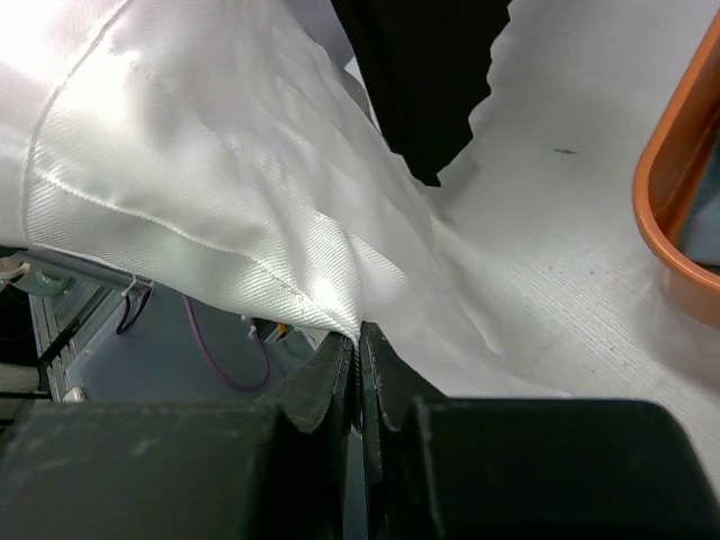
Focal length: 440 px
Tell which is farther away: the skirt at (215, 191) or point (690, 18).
Point (690, 18)
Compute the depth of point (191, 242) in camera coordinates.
About 5.6 inches
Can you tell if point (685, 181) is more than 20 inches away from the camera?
No
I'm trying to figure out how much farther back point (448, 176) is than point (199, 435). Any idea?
About 21.1 inches
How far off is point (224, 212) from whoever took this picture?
About 5.6 inches
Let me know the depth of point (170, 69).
About 5.8 inches
